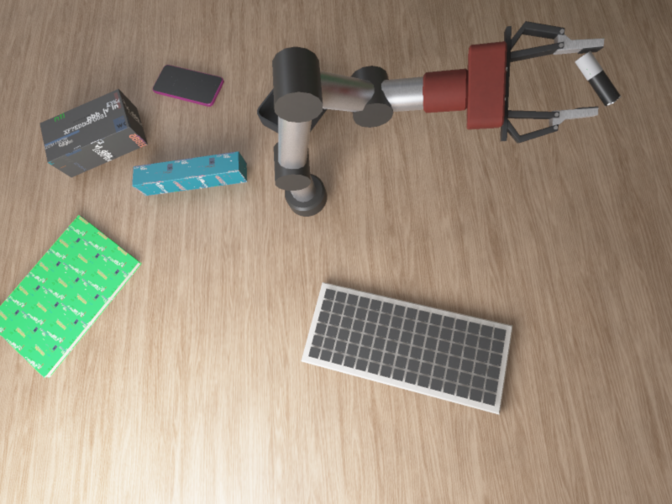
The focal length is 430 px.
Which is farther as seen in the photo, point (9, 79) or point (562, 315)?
point (9, 79)

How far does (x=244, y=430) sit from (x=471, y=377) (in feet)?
1.169

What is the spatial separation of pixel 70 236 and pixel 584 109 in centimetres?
84.7

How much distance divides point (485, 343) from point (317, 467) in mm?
312

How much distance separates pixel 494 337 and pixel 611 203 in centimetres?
29.6

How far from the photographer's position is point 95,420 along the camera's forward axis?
2.286 ft

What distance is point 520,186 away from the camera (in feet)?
2.348

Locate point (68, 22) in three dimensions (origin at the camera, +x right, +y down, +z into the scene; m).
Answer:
(-0.605, -0.519, 0.964)

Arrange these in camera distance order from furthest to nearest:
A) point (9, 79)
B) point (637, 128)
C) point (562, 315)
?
point (9, 79) > point (637, 128) > point (562, 315)

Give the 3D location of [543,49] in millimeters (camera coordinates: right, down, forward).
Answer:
(243, -238, 500)

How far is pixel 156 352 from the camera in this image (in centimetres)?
71.6

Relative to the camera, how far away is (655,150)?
703 mm

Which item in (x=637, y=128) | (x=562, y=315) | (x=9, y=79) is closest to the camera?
(x=562, y=315)

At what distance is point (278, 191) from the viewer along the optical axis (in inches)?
30.40

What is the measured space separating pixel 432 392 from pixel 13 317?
731mm

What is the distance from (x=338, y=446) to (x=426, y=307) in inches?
9.78

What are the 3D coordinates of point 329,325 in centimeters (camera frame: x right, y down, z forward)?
(-1.0, 11.7, 67.7)

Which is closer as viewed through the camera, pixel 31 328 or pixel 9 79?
pixel 31 328

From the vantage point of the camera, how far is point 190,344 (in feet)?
2.337

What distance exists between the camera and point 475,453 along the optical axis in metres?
0.612

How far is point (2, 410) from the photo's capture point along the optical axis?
723 millimetres

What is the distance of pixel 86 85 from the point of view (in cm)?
90.4
